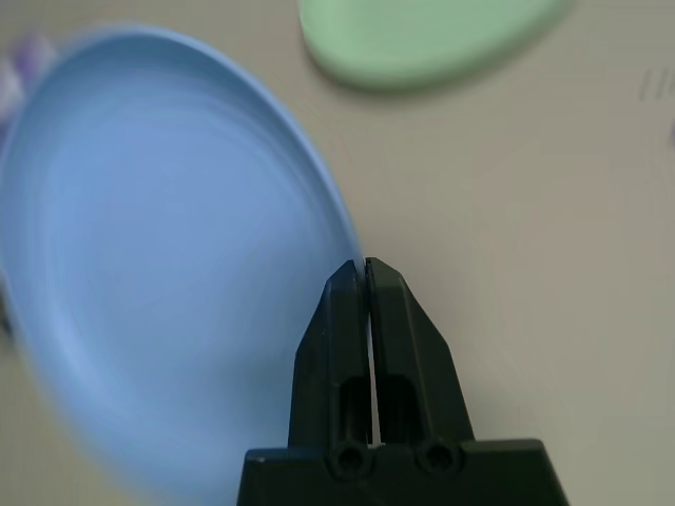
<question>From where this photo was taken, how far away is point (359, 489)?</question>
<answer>about 6.2 cm</answer>
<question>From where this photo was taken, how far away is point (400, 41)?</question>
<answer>about 24.6 cm</answer>
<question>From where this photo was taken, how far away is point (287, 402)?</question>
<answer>about 15.0 cm</answer>
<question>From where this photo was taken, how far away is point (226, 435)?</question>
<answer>about 16.1 cm</answer>
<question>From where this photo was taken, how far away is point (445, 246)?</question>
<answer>about 20.5 cm</answer>
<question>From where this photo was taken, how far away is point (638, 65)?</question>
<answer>about 18.5 cm</answer>
